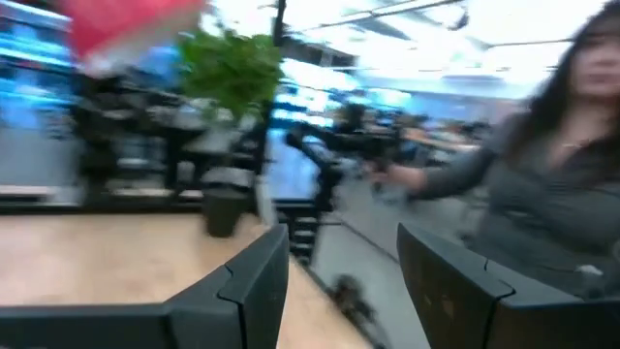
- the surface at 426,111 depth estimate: 446.7 cm
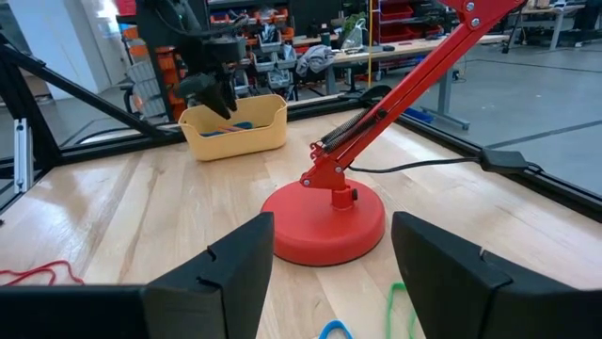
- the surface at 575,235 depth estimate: 30.3 cm
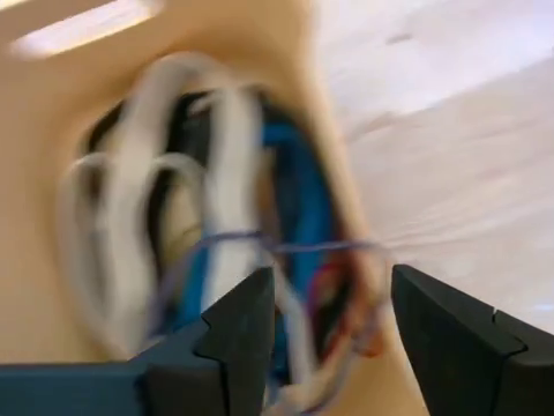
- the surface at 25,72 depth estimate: 14.0 cm
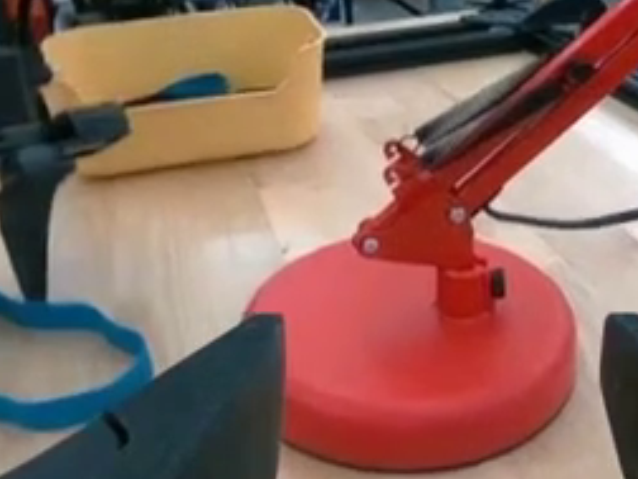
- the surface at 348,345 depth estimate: 34.1 cm
